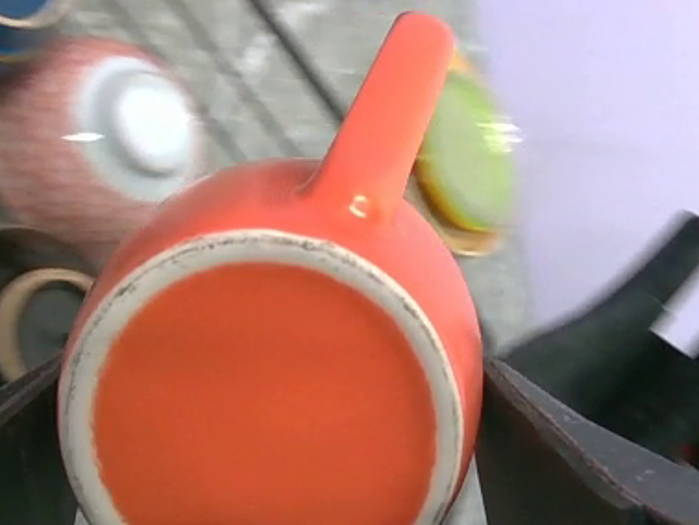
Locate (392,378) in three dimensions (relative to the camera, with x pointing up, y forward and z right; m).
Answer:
(-0.016, 0.100, 0.006)

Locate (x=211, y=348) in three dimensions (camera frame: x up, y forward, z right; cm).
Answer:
(-1.2, 9.9, -1.9)

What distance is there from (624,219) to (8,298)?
0.652 metres

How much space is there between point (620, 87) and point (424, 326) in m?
0.734

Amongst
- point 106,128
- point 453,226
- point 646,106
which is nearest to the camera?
point 106,128

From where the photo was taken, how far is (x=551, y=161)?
0.806 meters

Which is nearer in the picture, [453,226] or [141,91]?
[141,91]

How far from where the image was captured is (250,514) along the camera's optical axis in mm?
104

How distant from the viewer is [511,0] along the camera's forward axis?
0.819 meters

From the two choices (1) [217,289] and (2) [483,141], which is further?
(2) [483,141]

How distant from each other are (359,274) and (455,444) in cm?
2.9

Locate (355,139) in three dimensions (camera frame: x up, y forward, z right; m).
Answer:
(0.019, 0.113, 0.001)

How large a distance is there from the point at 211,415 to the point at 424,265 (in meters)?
0.038

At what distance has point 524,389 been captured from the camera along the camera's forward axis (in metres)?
0.123

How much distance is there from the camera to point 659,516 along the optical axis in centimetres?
7.1

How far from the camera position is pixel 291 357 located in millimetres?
99

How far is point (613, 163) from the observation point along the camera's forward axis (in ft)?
2.518

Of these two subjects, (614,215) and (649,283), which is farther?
(614,215)

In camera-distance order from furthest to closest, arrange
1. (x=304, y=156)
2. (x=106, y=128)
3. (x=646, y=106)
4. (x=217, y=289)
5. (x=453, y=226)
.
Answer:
(x=646, y=106) → (x=453, y=226) → (x=304, y=156) → (x=106, y=128) → (x=217, y=289)

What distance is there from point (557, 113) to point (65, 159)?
1.989 ft

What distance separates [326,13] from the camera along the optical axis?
1.957ft

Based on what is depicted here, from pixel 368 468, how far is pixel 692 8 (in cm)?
74.2

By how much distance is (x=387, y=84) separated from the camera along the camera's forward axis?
0.121 meters
